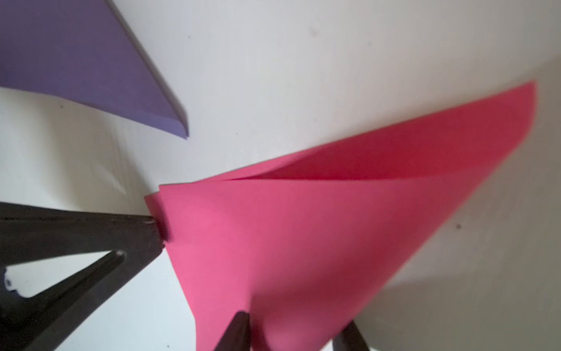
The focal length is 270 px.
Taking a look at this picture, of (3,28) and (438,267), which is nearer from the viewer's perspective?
(438,267)

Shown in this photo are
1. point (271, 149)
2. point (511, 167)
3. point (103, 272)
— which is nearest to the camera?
point (511, 167)

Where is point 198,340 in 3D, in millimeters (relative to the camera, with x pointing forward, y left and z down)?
(132, 40, 76)

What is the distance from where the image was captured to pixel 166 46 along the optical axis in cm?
8.8

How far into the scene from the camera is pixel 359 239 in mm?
71

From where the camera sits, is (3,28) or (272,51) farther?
(3,28)

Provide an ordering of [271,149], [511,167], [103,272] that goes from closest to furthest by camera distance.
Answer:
[511,167]
[271,149]
[103,272]

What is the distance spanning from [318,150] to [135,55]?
7.2 cm

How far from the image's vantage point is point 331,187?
7.1cm

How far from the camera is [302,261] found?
82mm

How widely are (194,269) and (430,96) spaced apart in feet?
0.34

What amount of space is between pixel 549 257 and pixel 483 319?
0.91 inches

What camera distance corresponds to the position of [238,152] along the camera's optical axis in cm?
8.9

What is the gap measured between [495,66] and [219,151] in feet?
0.25

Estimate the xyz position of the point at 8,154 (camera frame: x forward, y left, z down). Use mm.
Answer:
(170, 169, -12)

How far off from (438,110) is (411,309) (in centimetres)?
5.6

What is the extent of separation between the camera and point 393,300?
0.08 meters

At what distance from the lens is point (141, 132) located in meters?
0.11

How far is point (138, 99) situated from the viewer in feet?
0.31

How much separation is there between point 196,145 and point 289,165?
38mm

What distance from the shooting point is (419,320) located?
0.263 feet

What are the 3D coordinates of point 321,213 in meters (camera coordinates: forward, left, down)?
(0.074, -0.012, 0.010)

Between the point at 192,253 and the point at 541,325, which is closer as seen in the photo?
the point at 541,325
